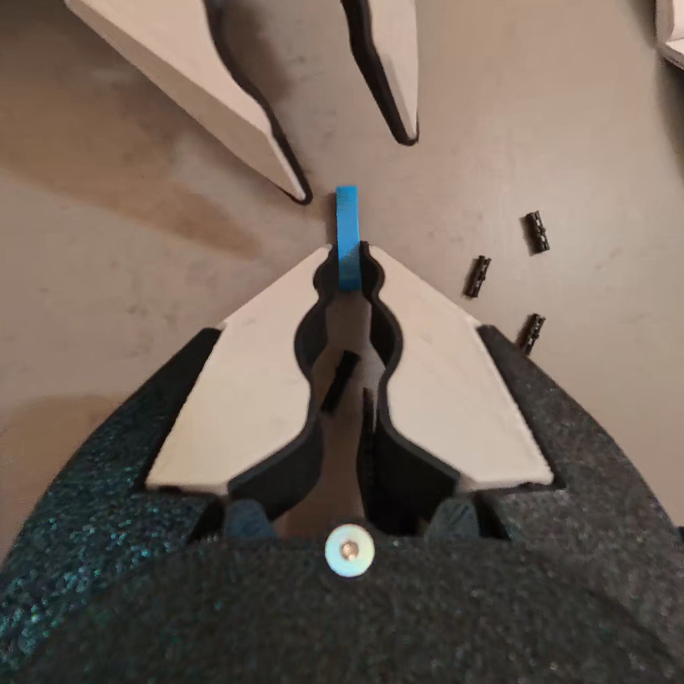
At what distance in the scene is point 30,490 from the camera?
0.515 ft

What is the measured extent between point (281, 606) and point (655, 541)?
5.1cm

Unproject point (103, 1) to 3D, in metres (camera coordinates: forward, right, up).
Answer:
(0.073, -0.047, 0.068)

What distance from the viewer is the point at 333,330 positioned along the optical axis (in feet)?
0.51

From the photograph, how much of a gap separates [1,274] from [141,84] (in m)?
0.09

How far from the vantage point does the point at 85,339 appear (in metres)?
0.15

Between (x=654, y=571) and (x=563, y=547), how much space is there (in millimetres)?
11

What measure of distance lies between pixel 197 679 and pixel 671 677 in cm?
4.8

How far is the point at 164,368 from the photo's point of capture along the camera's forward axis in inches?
3.42

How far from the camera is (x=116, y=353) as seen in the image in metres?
0.15

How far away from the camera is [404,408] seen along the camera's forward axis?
0.08 meters

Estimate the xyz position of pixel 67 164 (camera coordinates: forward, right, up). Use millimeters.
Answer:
(150, -104, 69)

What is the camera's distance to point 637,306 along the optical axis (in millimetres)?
156

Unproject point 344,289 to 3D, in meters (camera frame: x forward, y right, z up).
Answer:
(0.149, 0.001, 0.021)

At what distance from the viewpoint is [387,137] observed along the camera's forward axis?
0.15 m

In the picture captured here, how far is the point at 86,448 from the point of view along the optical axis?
0.239 feet
